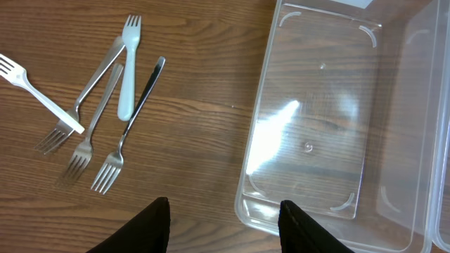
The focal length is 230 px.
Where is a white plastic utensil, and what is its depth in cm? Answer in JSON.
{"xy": [131, 28], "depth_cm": 32.7}
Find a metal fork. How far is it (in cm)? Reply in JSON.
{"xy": [113, 164], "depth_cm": 30.8}
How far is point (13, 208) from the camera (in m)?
0.30
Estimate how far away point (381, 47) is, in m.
0.34
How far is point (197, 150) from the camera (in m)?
0.31
